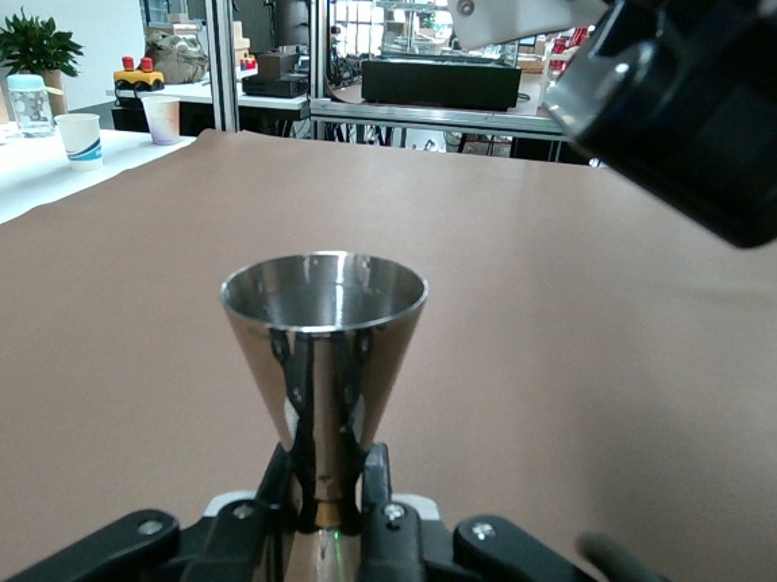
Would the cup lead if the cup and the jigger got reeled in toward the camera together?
no
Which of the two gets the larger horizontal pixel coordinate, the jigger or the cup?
the jigger
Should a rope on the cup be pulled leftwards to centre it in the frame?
no
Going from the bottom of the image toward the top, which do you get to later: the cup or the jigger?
the cup
